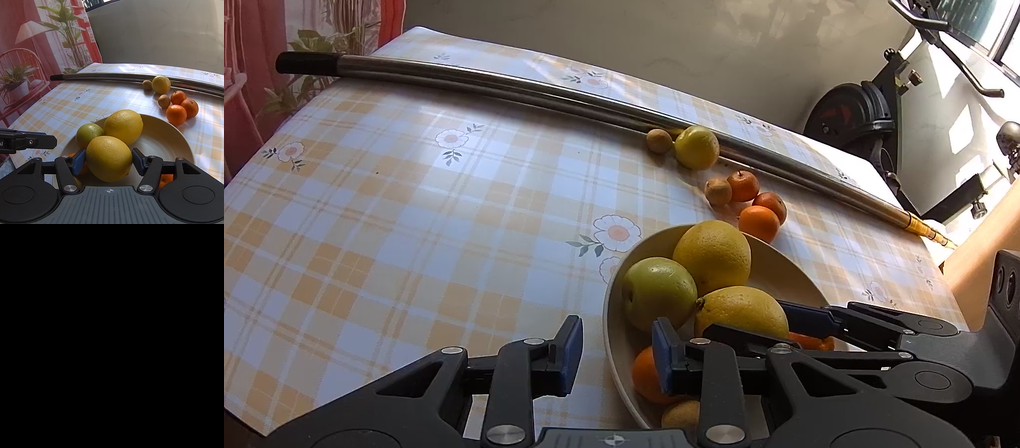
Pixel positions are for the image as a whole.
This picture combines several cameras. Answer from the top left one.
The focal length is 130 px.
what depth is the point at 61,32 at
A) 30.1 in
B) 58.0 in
A
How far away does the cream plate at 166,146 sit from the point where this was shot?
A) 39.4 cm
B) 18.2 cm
B
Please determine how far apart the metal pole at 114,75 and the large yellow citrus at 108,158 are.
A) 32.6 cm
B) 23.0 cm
A
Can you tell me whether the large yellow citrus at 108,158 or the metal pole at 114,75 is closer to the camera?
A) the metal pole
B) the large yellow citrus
B
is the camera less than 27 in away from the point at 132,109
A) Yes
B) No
A
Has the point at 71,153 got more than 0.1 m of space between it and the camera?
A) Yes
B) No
A
